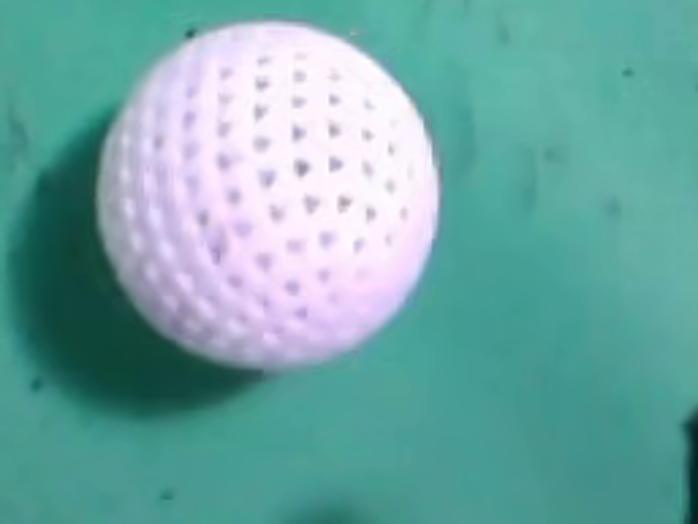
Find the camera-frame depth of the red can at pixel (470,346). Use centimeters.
No red can visible
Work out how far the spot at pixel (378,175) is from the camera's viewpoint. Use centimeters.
14.8 centimeters
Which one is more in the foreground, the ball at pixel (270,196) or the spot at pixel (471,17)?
The ball at pixel (270,196)
